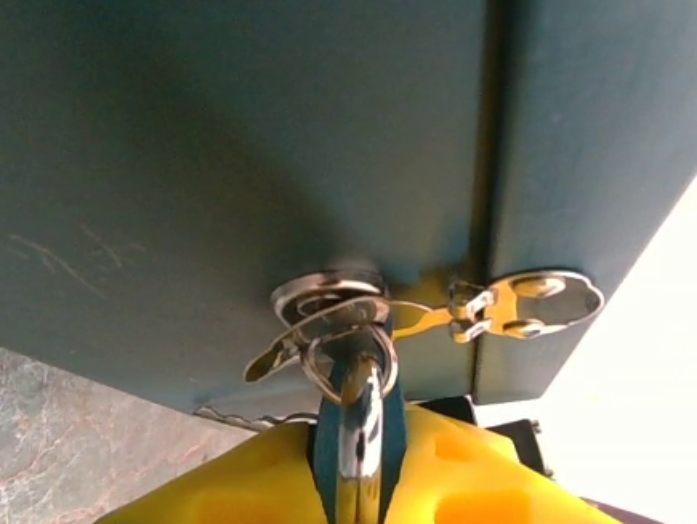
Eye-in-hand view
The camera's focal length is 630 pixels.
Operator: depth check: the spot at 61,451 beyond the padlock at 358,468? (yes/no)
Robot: yes
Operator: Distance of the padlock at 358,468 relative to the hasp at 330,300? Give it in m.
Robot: 0.020m
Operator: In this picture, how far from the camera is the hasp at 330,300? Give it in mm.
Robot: 75mm
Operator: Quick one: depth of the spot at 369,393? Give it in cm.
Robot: 6.7cm
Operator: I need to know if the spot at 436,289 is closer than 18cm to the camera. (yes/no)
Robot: yes
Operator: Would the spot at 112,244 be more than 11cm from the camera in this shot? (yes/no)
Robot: no
